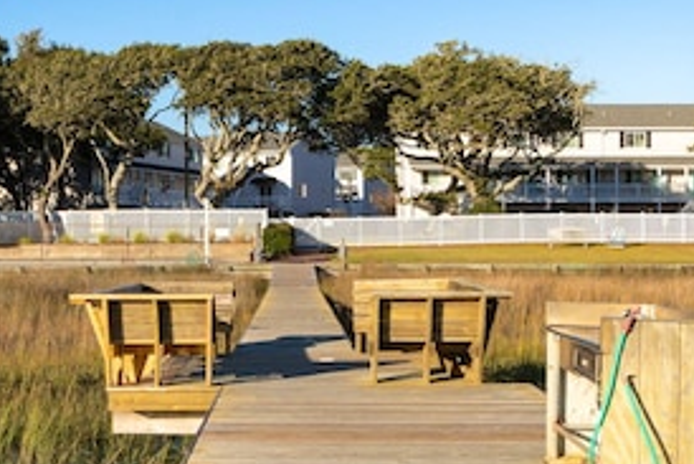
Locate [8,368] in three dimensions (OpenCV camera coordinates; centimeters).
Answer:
(-462, 187, 1523)

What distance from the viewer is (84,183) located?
2684 inches

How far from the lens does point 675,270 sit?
1422 inches

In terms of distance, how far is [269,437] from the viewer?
8.67m

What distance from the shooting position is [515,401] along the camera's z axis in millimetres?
10234

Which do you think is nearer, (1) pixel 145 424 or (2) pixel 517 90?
(1) pixel 145 424

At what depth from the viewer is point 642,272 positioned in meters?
34.3

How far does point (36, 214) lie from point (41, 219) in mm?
3254

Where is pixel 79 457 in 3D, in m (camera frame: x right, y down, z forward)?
(-2.77, 2.33, 11.56)

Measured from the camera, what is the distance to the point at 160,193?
7609 centimetres

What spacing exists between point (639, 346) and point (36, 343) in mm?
12407

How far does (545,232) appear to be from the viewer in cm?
5301

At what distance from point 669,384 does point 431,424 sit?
128 inches

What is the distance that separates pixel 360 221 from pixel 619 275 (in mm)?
21595

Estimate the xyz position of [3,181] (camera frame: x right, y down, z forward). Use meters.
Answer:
(-18.71, -2.76, 61.01)

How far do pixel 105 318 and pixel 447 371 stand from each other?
12.4ft

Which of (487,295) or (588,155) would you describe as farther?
(588,155)

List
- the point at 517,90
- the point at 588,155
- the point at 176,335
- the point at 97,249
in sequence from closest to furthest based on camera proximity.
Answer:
the point at 176,335 < the point at 97,249 < the point at 517,90 < the point at 588,155

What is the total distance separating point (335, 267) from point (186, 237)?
506 inches

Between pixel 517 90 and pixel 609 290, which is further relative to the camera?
pixel 517 90

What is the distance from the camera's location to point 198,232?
49.7 metres

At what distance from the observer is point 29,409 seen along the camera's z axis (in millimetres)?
12552

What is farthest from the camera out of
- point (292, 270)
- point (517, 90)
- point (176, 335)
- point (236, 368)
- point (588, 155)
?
point (588, 155)
